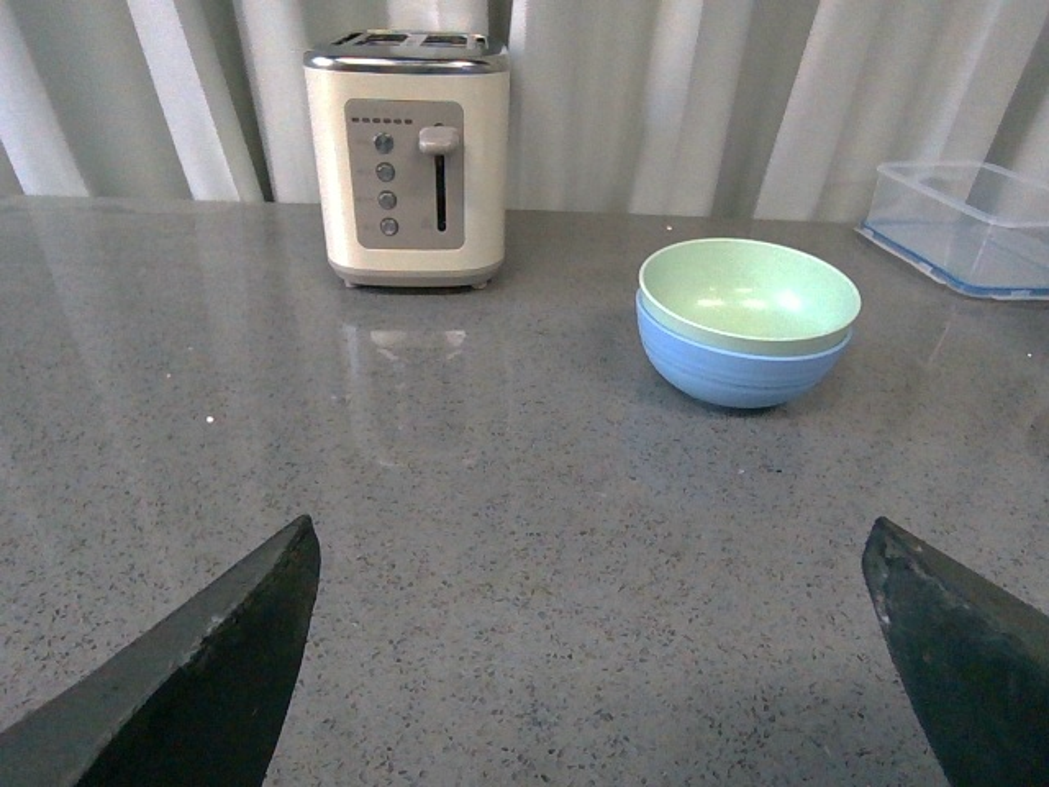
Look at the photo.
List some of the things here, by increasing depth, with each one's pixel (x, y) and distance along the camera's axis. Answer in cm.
- blue bowl: [723, 377], 38.6 cm
- cream toaster: [410, 128], 47.1 cm
- green bowl: [736, 295], 48.0 cm
- clear plastic container: [974, 228], 59.9 cm

